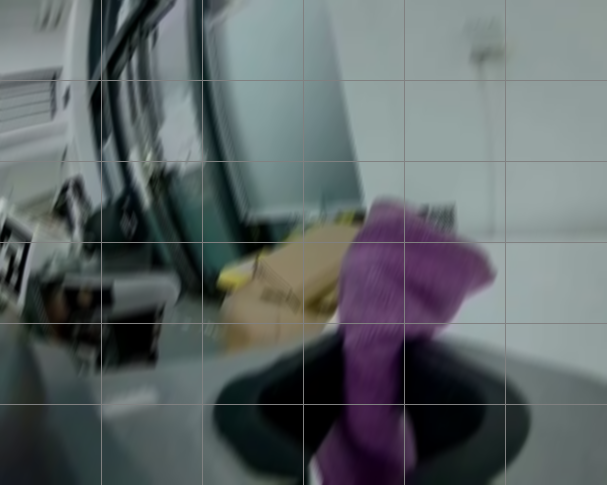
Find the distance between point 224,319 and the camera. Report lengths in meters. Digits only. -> 0.665
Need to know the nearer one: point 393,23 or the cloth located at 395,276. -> cloth located at 395,276
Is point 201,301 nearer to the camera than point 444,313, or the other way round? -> point 444,313
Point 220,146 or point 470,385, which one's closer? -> point 470,385
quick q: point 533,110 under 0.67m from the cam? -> Yes
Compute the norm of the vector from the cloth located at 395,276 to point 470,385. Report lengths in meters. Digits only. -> 0.052
